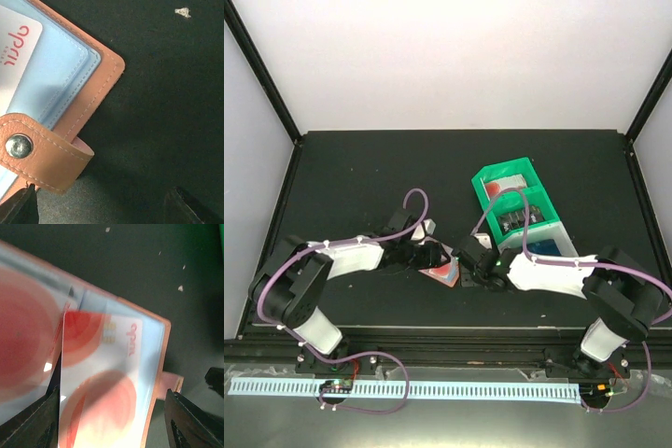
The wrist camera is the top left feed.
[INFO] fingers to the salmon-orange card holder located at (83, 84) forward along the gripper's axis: 3.6 centimeters
